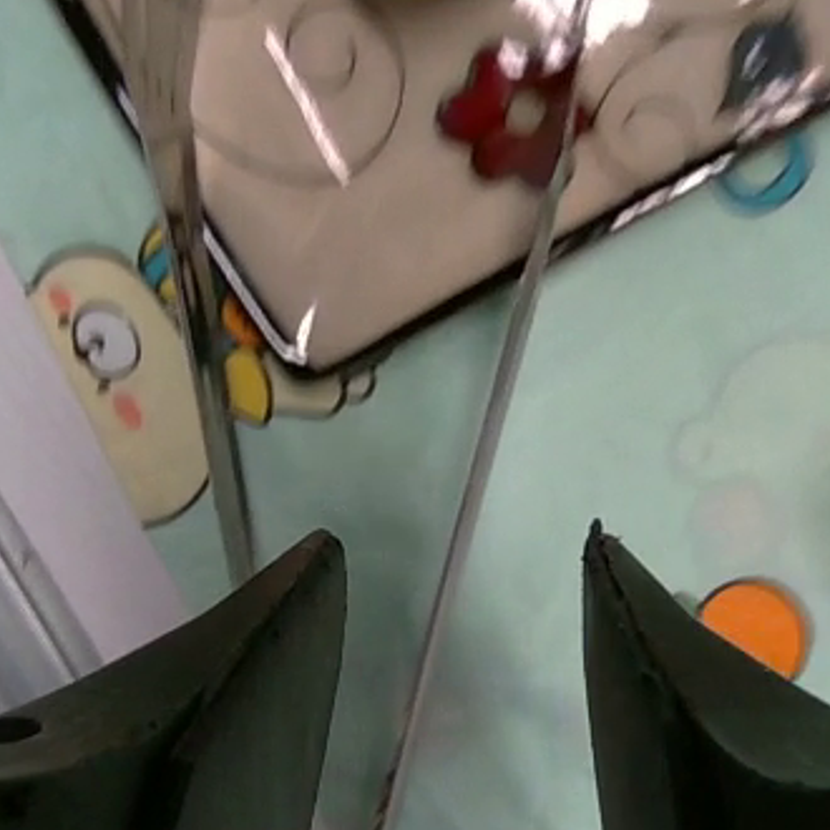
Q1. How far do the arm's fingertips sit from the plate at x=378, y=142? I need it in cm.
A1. 12.9 centimetres

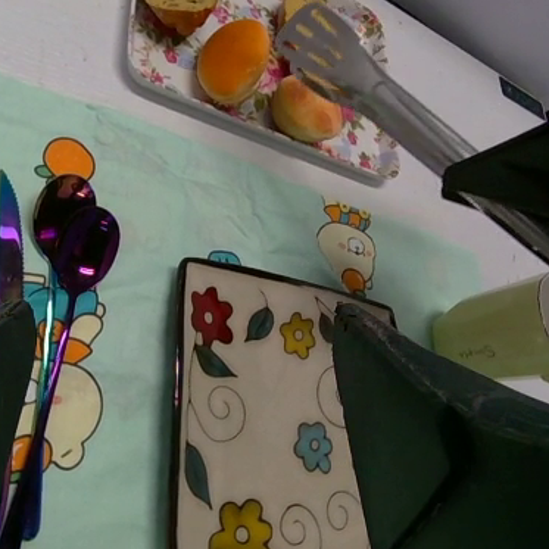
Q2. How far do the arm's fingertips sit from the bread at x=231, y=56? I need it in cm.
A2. 33.9 centimetres

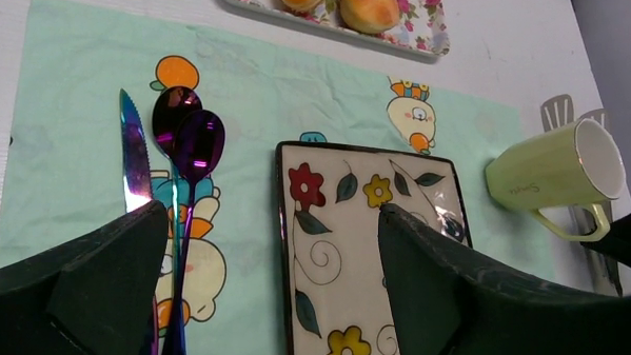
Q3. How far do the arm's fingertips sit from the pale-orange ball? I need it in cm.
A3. 33.0 centimetres

